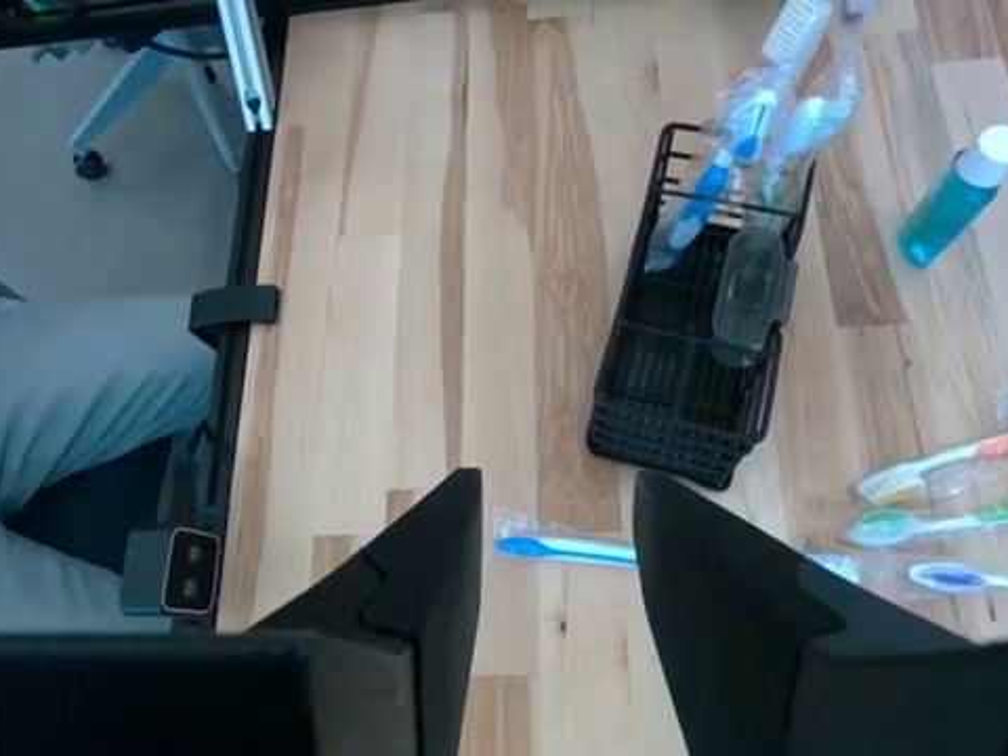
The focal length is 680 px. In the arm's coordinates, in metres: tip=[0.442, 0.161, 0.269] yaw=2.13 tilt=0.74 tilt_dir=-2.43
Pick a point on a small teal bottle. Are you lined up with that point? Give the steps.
Small teal bottle: pixel (962, 192)
Spot straight below the gripper: (582, 600)
Offset right in the picture ≈ 0.203 m
Offset up in the picture ≈ 0.194 m
Picture right, in the arm's axes = (cos(yaw), sin(yaw)) = (cos(2.13), sin(2.13)) = (-0.531, 0.848)
Picture up, in the arm's axes = (-sin(yaw), cos(yaw)) = (-0.848, -0.531)
Move = offset right × picture right + offset up × picture up = 0.203 × (-0.531, 0.848) + 0.194 × (-0.848, -0.531) = (-0.272, 0.069) m
Goal = tip + move = (0.442, 0.161) + (-0.272, 0.069) = (0.170, 0.230) m
Length of the move = √((-0.272)² + 0.069²) = 0.281 m
Lined up (within 0.02 m)? 0.281 ≥ 0.02, so no
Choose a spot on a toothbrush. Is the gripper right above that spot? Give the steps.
Toothbrush: pixel (887, 526)
Spot straight below the gripper: (582, 600)
Offset right in the picture ≈ 0.159 m
Offset up in the picture ≈ 0.035 m
Picture right, in the arm's axes = (cos(yaw), sin(yaw)) = (cos(2.13), sin(2.13)) = (-0.531, 0.848)
Picture up, in the arm's axes = (-sin(yaw), cos(yaw)) = (-0.848, -0.531)
Move = offset right × picture right + offset up × picture up = 0.159 × (-0.531, 0.848) + 0.035 × (-0.848, -0.531) = (-0.114, 0.116) m
Goal = tip + move = (0.442, 0.161) + (-0.114, 0.116) = (0.328, 0.277) m
Length of the move = √((-0.114)² + 0.116²) = 0.163 m
Lined up (within 0.02 m)? 0.163 ≥ 0.02, so no
